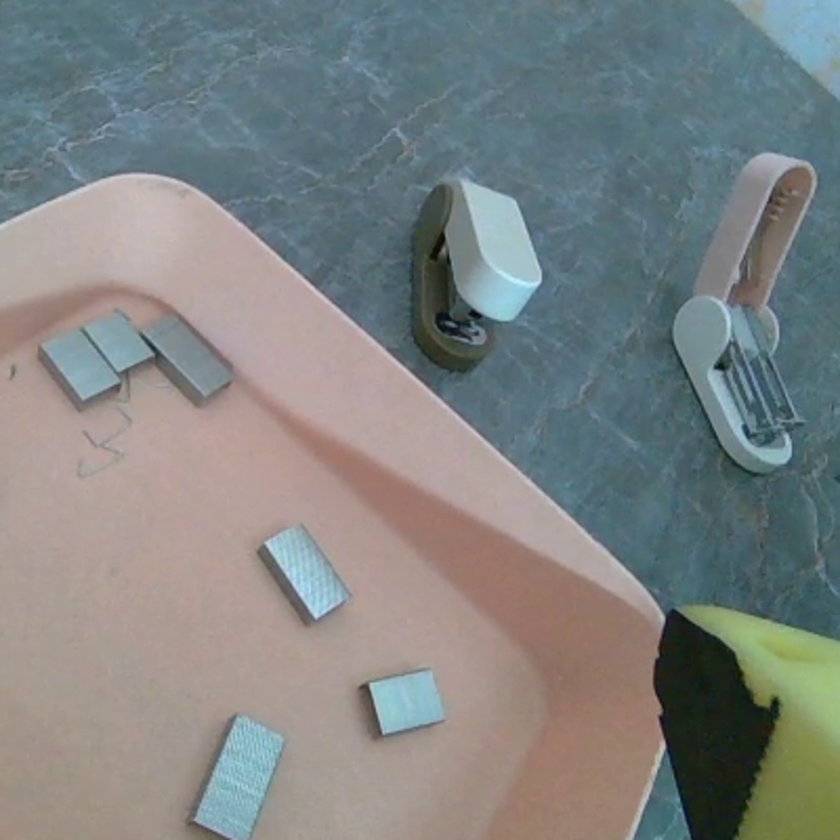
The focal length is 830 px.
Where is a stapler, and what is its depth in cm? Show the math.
Pixel: (727, 330)
Edges: (732, 457), (750, 161)
Size in the image = sqrt((750 - 732)**2 + (457 - 161)**2) = 297 px
Physical size ~ 10.6 cm
Distance = focal length * physical size / size in the image = 830 * 10.6 / 297 = 29.6 cm
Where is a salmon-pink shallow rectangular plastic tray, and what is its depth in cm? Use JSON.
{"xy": [112, 586], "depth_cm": 19.2}
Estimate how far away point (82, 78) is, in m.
0.292
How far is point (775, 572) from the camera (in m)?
0.271
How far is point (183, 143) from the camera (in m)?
0.290
